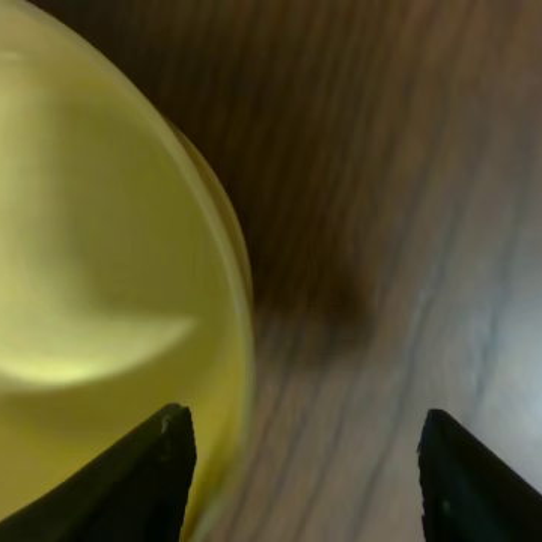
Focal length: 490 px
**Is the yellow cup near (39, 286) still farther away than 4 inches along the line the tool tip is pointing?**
No.

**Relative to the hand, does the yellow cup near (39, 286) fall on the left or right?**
Left.

